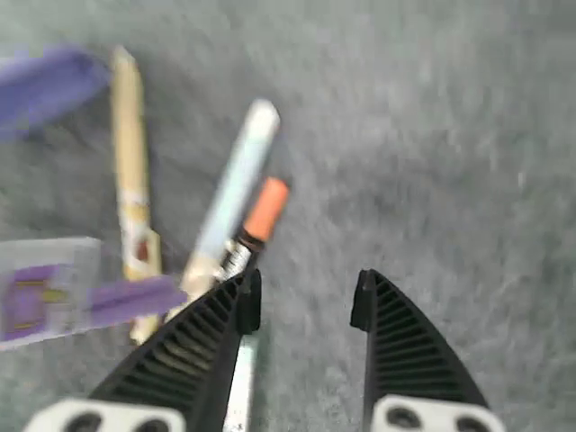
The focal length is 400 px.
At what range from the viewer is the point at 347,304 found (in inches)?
7.19

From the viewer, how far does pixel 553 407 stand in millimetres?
170

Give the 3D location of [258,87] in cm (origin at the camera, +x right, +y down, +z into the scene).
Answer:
(-1.8, -6.0, 19.0)

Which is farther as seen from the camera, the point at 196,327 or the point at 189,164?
the point at 189,164

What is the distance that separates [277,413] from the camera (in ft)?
0.61

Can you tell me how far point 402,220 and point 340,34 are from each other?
0.09m

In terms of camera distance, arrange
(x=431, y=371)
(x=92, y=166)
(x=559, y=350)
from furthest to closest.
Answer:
1. (x=92, y=166)
2. (x=559, y=350)
3. (x=431, y=371)

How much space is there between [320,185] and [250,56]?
0.07 m

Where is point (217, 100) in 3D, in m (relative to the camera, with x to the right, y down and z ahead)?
(-0.038, -0.055, 0.192)

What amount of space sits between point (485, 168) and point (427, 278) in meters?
0.05

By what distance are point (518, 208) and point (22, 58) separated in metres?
0.25

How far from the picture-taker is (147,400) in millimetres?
79

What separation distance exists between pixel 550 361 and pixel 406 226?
8.1cm

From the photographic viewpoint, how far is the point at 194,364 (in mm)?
91

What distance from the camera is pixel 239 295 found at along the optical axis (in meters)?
0.12

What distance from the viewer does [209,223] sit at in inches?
7.16

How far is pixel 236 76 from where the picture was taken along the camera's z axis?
0.19 metres

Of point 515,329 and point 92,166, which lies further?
point 92,166

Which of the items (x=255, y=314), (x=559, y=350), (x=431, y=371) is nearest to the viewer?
(x=431, y=371)

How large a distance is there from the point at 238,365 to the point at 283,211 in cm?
7.1

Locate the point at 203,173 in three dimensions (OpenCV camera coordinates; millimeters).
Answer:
(-44, -20, 192)

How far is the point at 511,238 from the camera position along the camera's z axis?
172 millimetres

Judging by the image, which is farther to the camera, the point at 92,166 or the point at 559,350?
the point at 92,166
